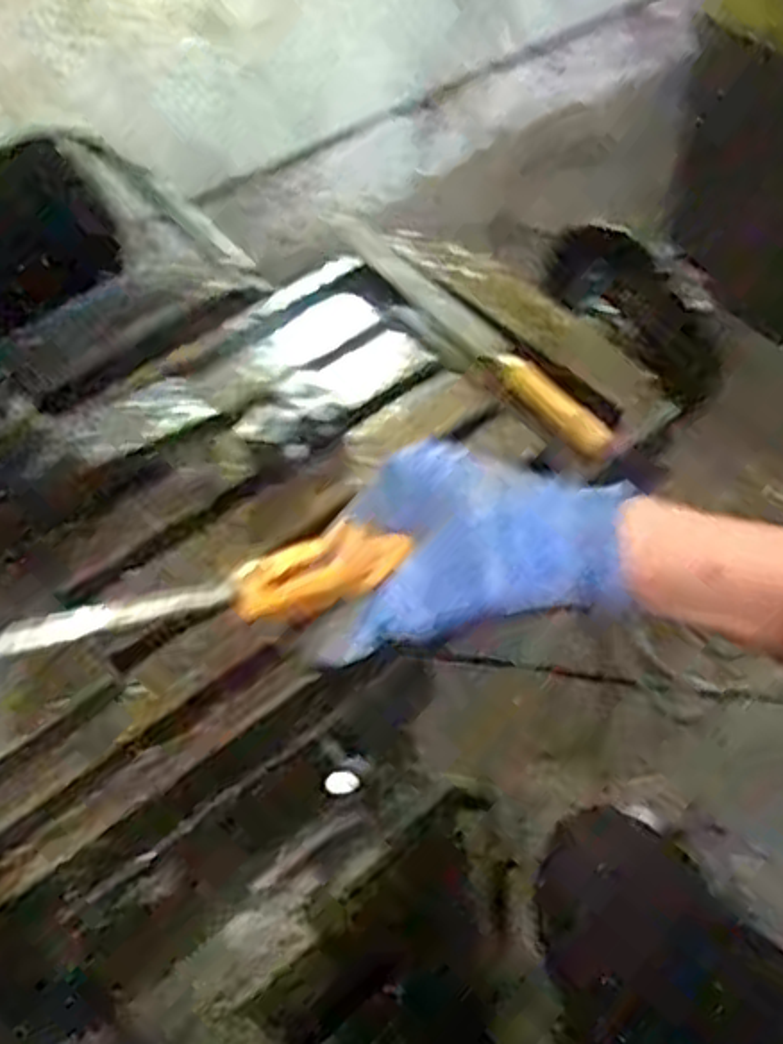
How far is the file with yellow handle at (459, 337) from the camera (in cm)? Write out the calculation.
Edge pixels: (335, 222), (604, 458)
True size ~ 21.7 cm
Size in pixels = sqrt((604 - 335)**2 + (458 - 222)**2) = 358 px
Focal length ~ 1080 px
Distance = focal length * true size / size in pixels = 1080 * 21.7 / 358 = 65.5 cm
